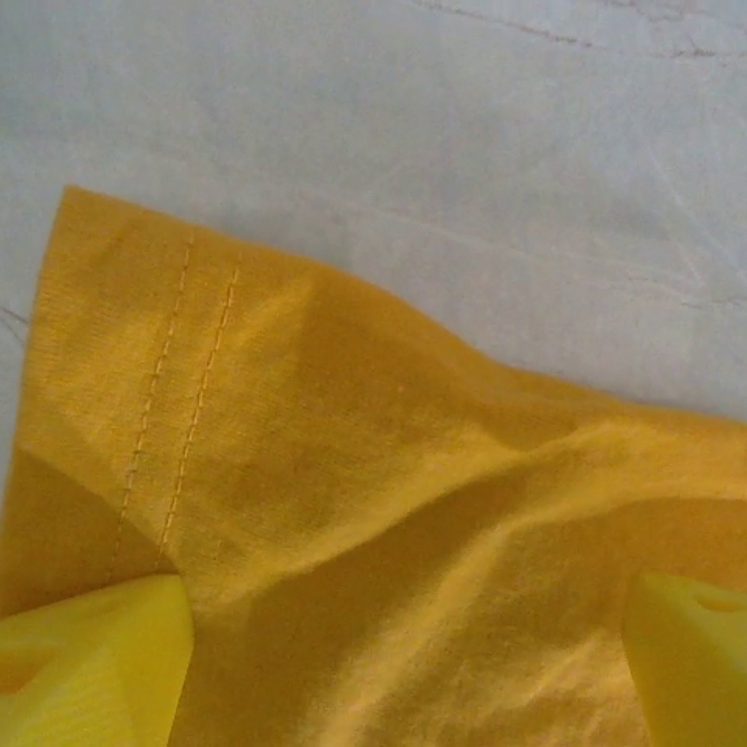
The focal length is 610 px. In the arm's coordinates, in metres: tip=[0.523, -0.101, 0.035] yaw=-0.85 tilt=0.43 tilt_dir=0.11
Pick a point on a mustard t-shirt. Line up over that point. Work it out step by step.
Mustard t-shirt: at (427, 514)
Where the gripper would land: (396, 588)
Error right in the picture ≈ 0.006 m
Error up in the picture ≈ 0.012 m
Picture right, in the arm's axes = (cos(yaw), sin(yaw)) = (cos(-0.85), sin(-0.85)) = (0.660, -0.751)
Picture up, in the arm's axes = (-sin(yaw), cos(yaw)) = (0.751, 0.660)
Move = error right · picture right + error up · picture up = 0.006 · (0.660, -0.751) + 0.012 · (0.751, 0.660) = (0.013, 0.003) m
Target = tip + move = (0.523, -0.101) + (0.013, 0.003) = (0.536, -0.098) m
Length of the move = √(0.013² + 0.003²) = 0.013 m
Lined up before the move (within 0.02 m)? 0.013 < 0.02, so yes
